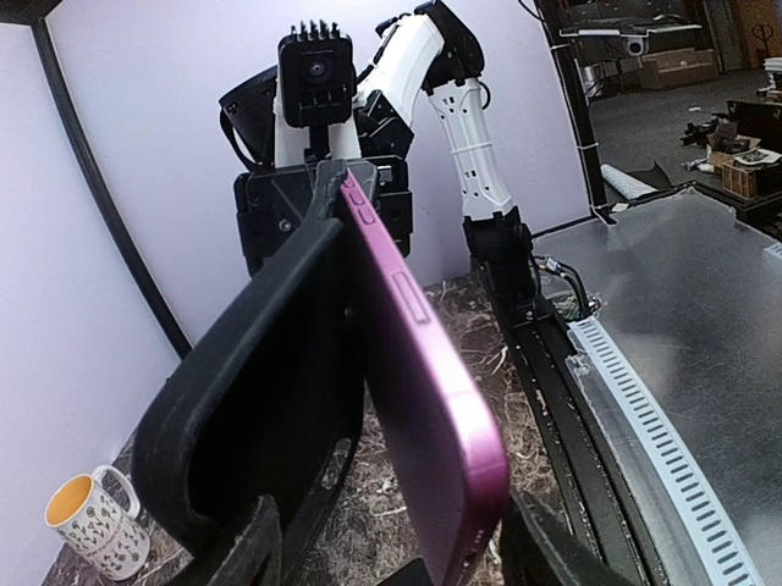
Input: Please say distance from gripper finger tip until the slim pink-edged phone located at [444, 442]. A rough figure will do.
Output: 4 centimetres.
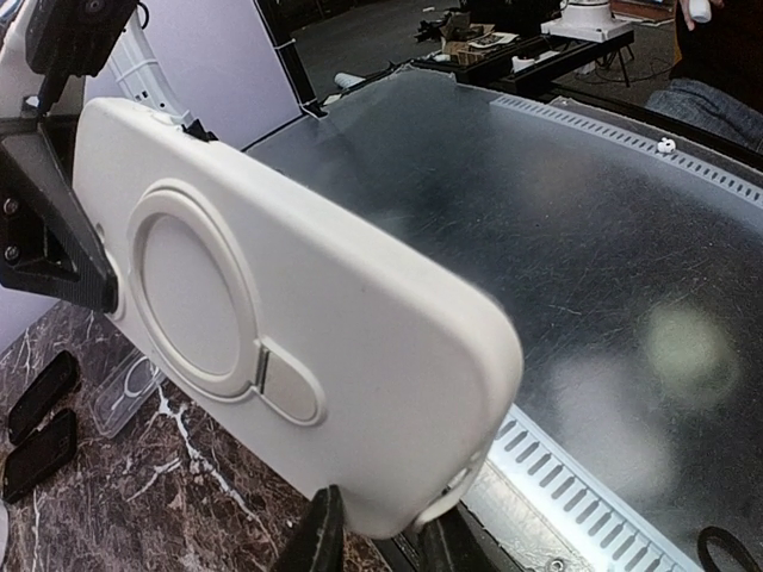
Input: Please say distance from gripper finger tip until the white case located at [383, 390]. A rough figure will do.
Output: 4 centimetres.
